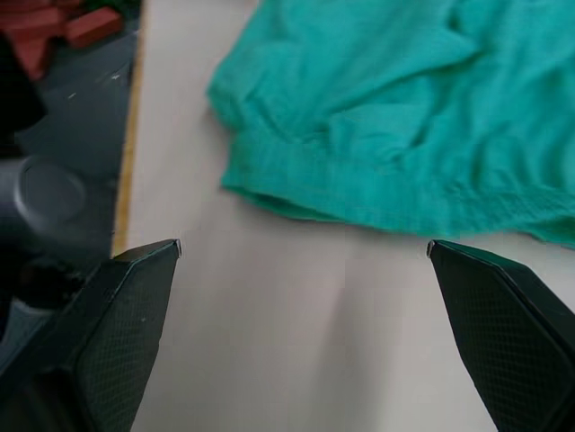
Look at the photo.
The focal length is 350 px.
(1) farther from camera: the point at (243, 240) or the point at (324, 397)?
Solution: the point at (243, 240)
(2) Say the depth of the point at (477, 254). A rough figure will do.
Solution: 83 millimetres
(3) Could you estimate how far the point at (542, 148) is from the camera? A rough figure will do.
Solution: 160 millimetres
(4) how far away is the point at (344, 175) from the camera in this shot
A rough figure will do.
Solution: 150 millimetres
